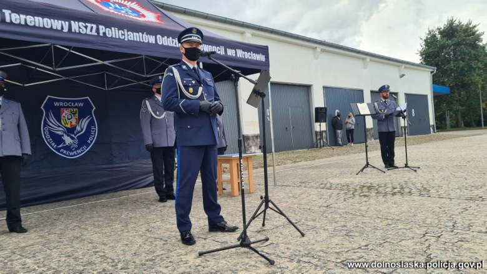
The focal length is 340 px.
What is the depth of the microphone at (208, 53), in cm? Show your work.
Opposite edges: (200, 53), (215, 53)
Actual size across the view ≈ 13.5 cm
Size in the image = 215 - 200 = 15 px
Depth = focal length · actual size / size in the image = 340 · 13.5 / 15 = 306.0 cm
